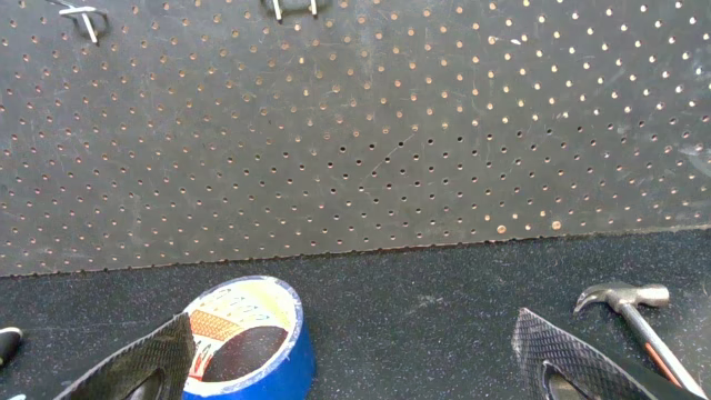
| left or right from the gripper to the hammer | Right. |
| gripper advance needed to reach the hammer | 132 millimeters. |
